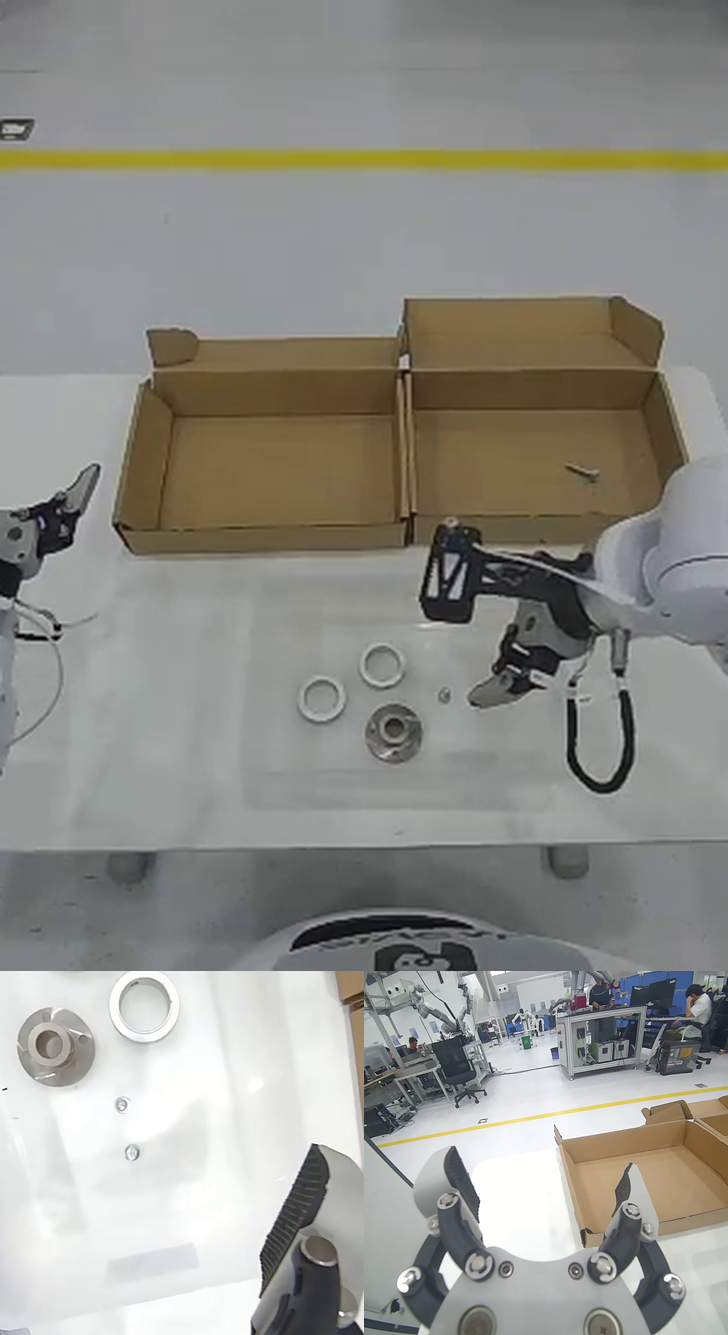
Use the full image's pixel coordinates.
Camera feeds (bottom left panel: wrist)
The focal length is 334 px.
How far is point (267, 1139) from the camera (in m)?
0.264
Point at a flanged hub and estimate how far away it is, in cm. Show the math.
Position in the image: (55, 1046)
Endpoints: (55, 1008), (55, 1087)
Span in the image = 1087 − 1008 = 79 px
Actual span ≈ 5.6 cm
Distance from the camera = focal length × actual span / span in the image = 334 × 5.6 / 79 = 23.7 cm
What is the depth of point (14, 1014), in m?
0.245
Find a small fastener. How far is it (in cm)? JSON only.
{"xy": [133, 1152], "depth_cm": 26.6}
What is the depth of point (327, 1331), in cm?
6.8
